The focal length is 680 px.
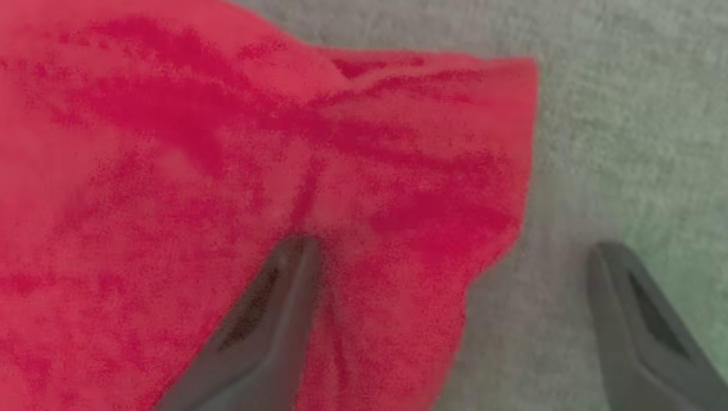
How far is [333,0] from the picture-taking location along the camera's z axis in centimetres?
12.9

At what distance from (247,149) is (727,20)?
88 millimetres

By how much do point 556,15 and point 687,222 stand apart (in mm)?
44

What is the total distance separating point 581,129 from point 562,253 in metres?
0.022

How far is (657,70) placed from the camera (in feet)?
0.385

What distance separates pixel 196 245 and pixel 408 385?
1.64 inches

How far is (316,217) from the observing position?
0.383 feet

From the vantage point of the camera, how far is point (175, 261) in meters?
0.118

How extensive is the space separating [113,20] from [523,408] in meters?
0.096

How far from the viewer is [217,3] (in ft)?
0.399

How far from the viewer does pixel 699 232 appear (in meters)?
0.113

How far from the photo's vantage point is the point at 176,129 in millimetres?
119

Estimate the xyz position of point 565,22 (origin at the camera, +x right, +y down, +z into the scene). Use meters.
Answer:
(0.037, -0.033, 0.121)

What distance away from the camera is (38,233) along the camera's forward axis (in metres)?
0.123

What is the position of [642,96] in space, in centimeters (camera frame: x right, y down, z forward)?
(5.0, -1.9, 11.7)

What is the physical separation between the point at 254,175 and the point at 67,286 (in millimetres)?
36

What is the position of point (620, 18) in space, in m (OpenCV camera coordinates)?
(0.047, -0.034, 0.119)

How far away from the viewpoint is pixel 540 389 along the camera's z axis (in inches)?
4.58
